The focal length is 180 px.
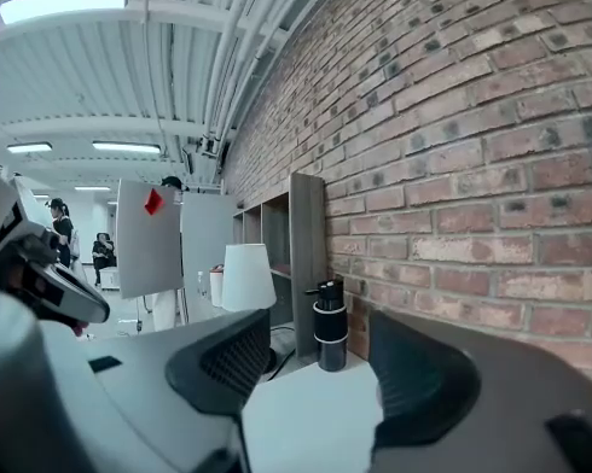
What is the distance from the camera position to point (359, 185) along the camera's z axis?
478 mm

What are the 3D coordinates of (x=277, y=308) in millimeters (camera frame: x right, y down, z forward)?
(-86, 319, 791)

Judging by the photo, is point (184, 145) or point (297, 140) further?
point (184, 145)

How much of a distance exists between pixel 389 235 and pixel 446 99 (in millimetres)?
333

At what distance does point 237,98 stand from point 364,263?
1975 mm

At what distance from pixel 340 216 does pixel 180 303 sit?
62.32 inches

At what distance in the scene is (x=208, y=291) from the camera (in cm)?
109.5

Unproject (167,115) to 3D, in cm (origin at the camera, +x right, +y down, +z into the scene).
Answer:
(-198.2, -176.2, 214.4)

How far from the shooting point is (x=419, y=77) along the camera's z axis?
27.5 cm

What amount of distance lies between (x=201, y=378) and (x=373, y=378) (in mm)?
525

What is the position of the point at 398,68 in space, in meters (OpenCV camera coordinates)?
(0.254, -0.437, 0.316)

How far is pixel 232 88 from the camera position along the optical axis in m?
1.409

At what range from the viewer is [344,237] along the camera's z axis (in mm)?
543

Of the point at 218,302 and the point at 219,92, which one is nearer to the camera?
the point at 218,302

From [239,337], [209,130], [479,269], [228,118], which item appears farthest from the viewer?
[209,130]

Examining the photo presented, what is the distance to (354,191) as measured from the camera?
496 millimetres

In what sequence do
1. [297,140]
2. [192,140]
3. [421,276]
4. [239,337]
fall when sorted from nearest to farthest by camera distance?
1. [239,337]
2. [421,276]
3. [297,140]
4. [192,140]

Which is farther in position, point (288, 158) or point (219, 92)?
point (219, 92)

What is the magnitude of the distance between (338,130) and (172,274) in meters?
1.613

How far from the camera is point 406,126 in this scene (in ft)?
1.088

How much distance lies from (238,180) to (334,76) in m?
1.691

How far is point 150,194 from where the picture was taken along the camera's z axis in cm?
122.1

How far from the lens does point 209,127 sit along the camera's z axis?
2106 mm
